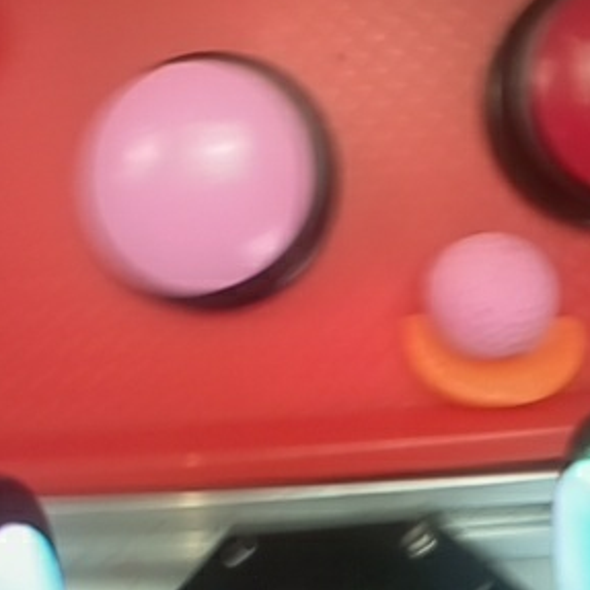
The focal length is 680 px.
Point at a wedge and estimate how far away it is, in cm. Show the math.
Pixel: (494, 371)
Opposite edges: (407, 361), (582, 363)
Size in the image = sqrt((582 - 407)^2 + (363 - 361)^2) = 175 px
Physical size ≈ 5.8 cm
Distance from the camera = focal length * physical size / size in the image = 680 * 5.8 / 175 = 22.5 cm
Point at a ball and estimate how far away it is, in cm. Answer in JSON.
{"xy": [494, 297], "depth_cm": 20.0}
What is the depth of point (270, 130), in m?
0.203
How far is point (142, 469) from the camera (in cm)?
23.1
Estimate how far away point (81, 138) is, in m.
0.238
